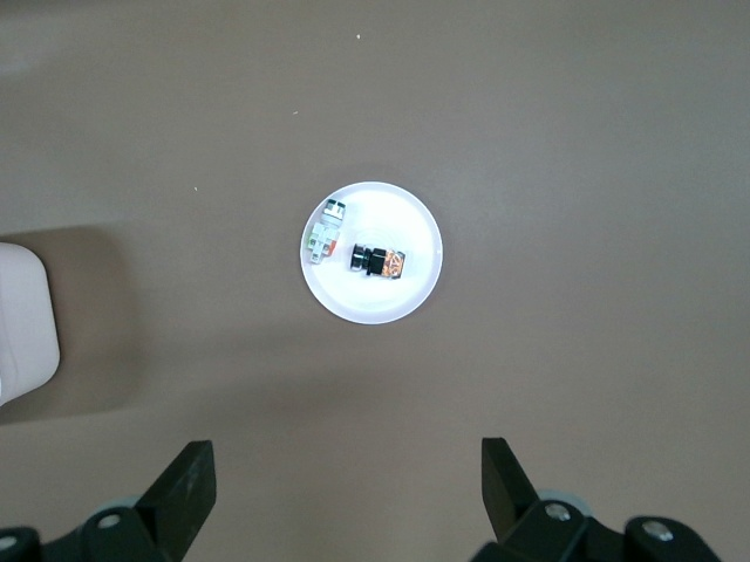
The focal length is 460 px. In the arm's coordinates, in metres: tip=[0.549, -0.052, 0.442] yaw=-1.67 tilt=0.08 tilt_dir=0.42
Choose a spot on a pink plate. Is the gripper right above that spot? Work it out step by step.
Pink plate: pixel (375, 302)
Where the gripper would land: (380, 312)
Error right in the picture ≈ -0.006 m
Error up in the picture ≈ 0.012 m
Picture right, in the arm's axes = (cos(yaw), sin(yaw)) = (cos(-1.67), sin(-1.67)) = (-0.099, -0.995)
Picture up, in the arm's axes = (-sin(yaw), cos(yaw)) = (0.995, -0.099)
Move = error right * picture right + error up * picture up = -0.006 * (-0.099, -0.995) + 0.012 * (0.995, -0.099) = (0.013, 0.005) m
Target = tip + move = (0.549, -0.052) + (0.013, 0.005) = (0.562, -0.047) m
Length of the move = sqrt(0.013^2 + 0.005^2) = 0.014 m
Lined up (within 0.02 m)? 0.014 < 0.02, so yes
